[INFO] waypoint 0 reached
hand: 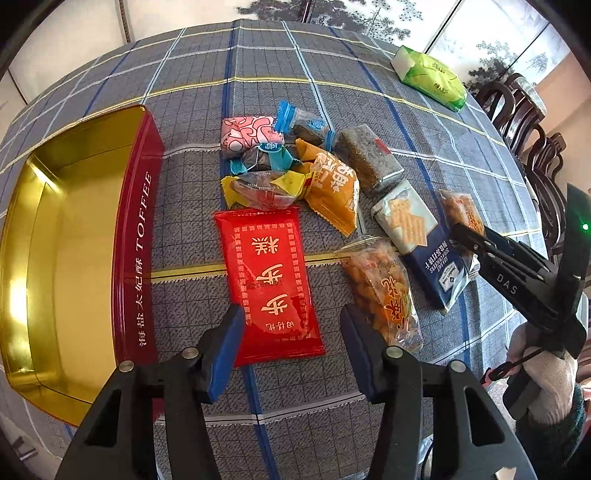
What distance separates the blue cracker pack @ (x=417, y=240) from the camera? Around 16.8 cm
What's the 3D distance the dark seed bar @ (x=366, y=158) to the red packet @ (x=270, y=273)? Around 11.8 cm
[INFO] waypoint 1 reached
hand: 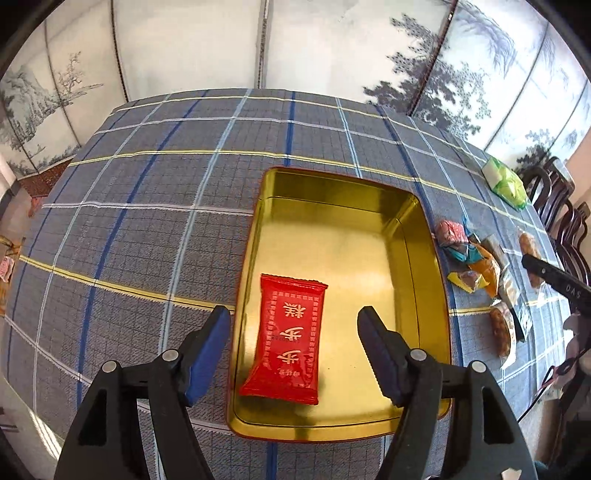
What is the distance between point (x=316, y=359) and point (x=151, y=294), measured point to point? Around 16.4 cm
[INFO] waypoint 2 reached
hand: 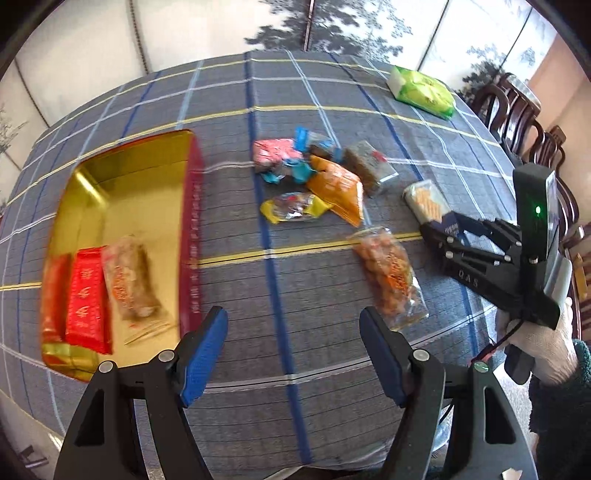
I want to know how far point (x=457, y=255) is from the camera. Around 15.8 cm
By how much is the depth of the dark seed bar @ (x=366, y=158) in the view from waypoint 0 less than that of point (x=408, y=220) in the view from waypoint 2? 6.3 cm
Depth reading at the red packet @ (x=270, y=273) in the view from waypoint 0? Around 14.4 cm
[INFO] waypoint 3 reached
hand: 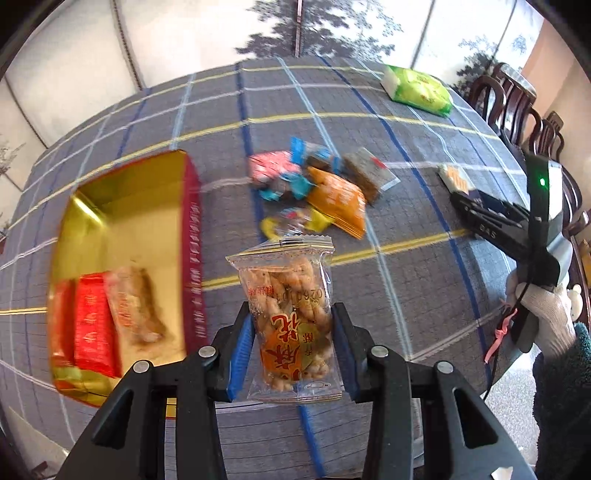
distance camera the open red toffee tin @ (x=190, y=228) Around 17.3 cm
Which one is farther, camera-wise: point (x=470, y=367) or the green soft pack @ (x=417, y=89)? The green soft pack @ (x=417, y=89)
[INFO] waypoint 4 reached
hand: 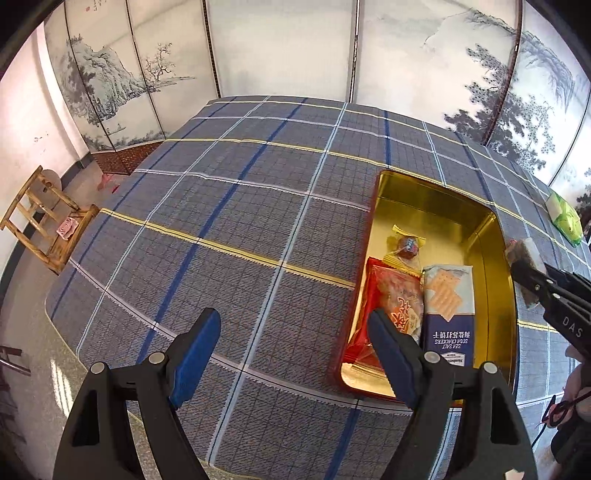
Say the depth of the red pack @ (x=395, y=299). Around 16.7 cm
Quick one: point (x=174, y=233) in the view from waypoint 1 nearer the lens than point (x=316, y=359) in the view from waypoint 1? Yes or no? No
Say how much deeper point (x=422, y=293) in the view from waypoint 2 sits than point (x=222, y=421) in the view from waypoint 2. Around 4.7 cm
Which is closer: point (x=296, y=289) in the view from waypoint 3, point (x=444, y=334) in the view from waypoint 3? Point (x=296, y=289) in the view from waypoint 3
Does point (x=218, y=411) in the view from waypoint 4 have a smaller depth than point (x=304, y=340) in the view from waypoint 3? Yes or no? No
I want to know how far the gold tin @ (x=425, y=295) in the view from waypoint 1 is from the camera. Around 20.0 cm
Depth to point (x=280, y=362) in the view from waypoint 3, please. Around 10.2 cm
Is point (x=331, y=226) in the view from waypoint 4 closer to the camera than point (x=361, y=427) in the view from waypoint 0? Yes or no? No
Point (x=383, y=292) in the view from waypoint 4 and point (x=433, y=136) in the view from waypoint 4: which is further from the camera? Point (x=433, y=136) in the view from waypoint 4
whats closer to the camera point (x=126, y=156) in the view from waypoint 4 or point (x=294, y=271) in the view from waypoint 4 Point (x=294, y=271) in the view from waypoint 4
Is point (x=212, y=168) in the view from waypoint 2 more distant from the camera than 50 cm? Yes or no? No
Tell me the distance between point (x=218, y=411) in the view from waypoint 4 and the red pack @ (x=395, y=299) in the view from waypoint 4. Around 17.7 cm
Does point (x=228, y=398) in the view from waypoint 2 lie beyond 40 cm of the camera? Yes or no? No
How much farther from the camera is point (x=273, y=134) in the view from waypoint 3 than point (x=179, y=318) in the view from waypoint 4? 6.9 cm
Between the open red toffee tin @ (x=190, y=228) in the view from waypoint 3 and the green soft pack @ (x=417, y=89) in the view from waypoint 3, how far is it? Around 43.8 cm
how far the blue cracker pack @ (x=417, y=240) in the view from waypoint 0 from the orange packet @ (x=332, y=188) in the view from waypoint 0 Around 8.5 cm
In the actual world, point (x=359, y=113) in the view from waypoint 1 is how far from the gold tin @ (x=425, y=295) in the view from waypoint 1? Around 41.8 cm
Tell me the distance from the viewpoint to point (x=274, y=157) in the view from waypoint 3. Around 21.8 cm
